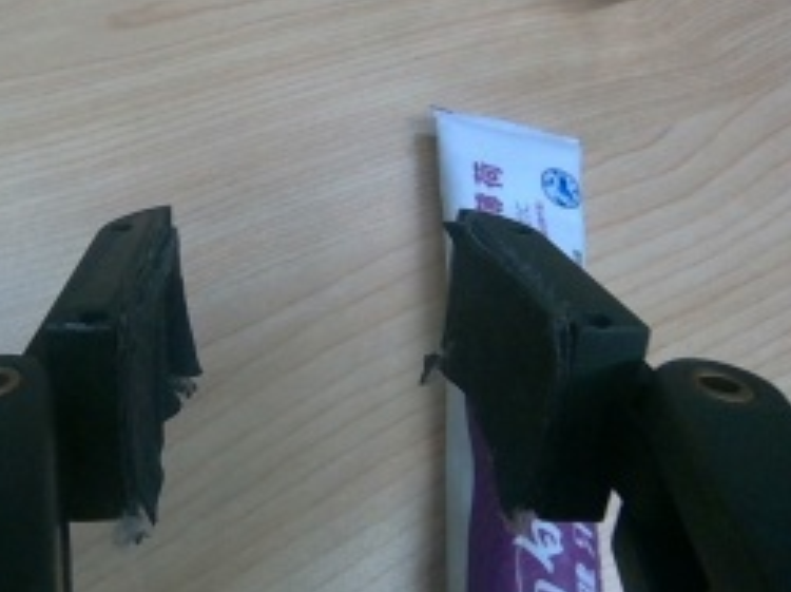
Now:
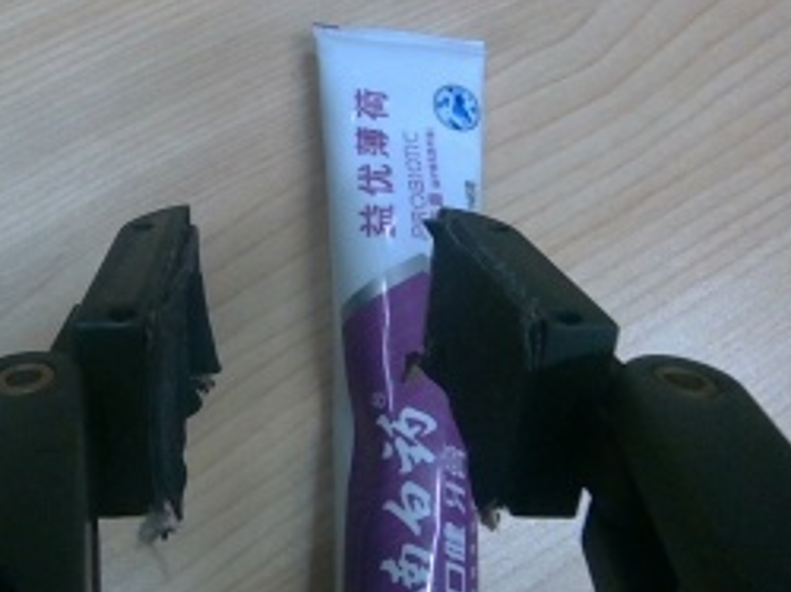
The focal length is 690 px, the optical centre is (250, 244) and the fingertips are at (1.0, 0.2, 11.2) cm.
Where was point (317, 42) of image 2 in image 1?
[437, 122]
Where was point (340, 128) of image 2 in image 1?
[459, 191]
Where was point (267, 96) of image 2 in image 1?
[385, 165]
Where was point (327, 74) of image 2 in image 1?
[446, 147]
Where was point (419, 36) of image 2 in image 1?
[525, 128]
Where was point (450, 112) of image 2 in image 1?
[556, 191]
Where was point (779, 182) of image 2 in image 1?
out of view
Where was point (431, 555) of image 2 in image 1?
out of view
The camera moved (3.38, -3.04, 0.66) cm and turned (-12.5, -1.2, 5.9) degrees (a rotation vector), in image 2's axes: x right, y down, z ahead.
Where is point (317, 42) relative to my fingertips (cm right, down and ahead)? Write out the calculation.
In image 1: (437, 122)
Lens distortion: small
With the camera's turn undone = (437, 122) rotated by (12.5, 1.2, -5.9) degrees = (444, -65)
Disparity in x = 444 − 317 = 127 px
Pixels from centre = 444 − 250 = 194 px
Depth = (focal length × move right − pixels from centre × move ahead) ÷ disparity = (690 × 3.38 − 194 × 0.66) ÷ 127 = (2332.2 − 128.04) ÷ 127 = 2204.16 ÷ 127 = 17.4 cm
Right of the camera = (x − centre x) × depth ÷ focal length = (317 − 250) × 17.4 ÷ 690 = 1.7 cm
Down from the camera = (y − centre y) × depth ÷ focal length = (42 − 244) × 17.4 ÷ 690 = -5.1 cm
From the fingertips = (right, down, depth) − fingertips = (1.7, -5.1, 17.4) − (1.0, 0.2, 11.2) = (0.7, -5.3, 6.2) cm
Would closing now pinch that exact spot? no
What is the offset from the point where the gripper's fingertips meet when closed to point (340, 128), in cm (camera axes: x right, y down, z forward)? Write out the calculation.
In image 1: (459, 191)
Lens distortion: small
With the camera's turn undone = (459, 191) rotated by (12.5, 1.2, -5.9) degrees = (470, 10)
Disparity in x = 470 − 340 = 130 px
Pixels from centre = 470 − 250 = 220 px
Depth = (focal length × move right − pixels from centre × move ahead) ÷ disparity = (690 × 3.38 − 220 × 0.66) ÷ 130 = (2332.2 − 145.2) ÷ 130 = 2187 ÷ 130 = 16.8 cm
Right of the camera = (x − centre x) × depth ÷ focal length = (340 − 250) × 16.8 ÷ 690 = 2.2 cm
Down from the camera = (y − centre y) × depth ÷ focal length = (128 − 244) × 16.8 ÷ 690 = -2.8 cm
From the fingertips = (right, down, depth) − fingertips = (2.2, -2.8, 16.8) − (1.0, 0.2, 11.2) = (1.2, -3.0, 5.6) cm
Would closing now pinch that exact spot? no
